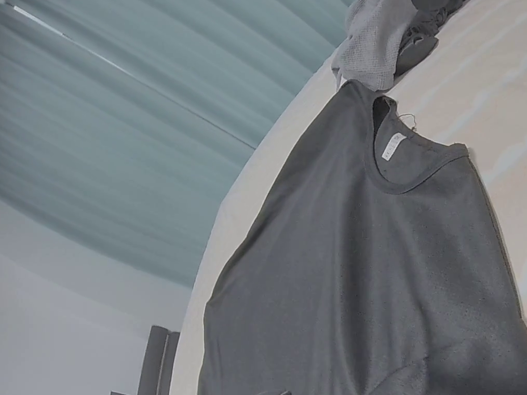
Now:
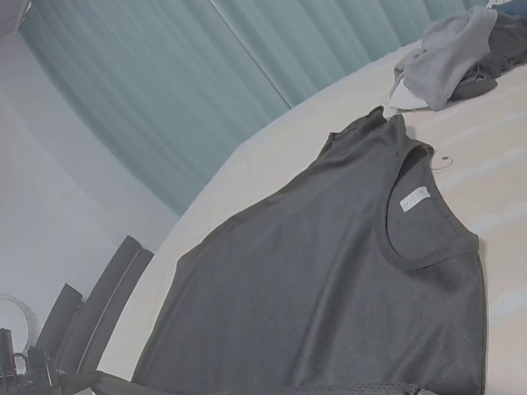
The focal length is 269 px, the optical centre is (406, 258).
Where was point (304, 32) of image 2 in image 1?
[239, 74]
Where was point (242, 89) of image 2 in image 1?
[203, 150]
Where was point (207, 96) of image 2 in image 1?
[174, 169]
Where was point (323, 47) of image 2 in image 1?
[262, 80]
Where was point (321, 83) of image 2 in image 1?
[275, 114]
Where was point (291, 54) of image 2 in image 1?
[235, 99]
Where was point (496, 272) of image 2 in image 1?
[513, 236]
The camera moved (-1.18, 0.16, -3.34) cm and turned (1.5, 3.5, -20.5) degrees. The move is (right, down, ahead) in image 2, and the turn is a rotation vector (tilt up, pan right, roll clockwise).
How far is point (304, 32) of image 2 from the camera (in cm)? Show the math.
Match in image 1: (239, 74)
Lens distortion: too large to triangulate
Depth by eye ≈ 117.3 cm
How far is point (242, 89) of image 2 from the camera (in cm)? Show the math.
Match in image 1: (203, 150)
Lens distortion: too large to triangulate
Depth by eye ≈ 136.6 cm
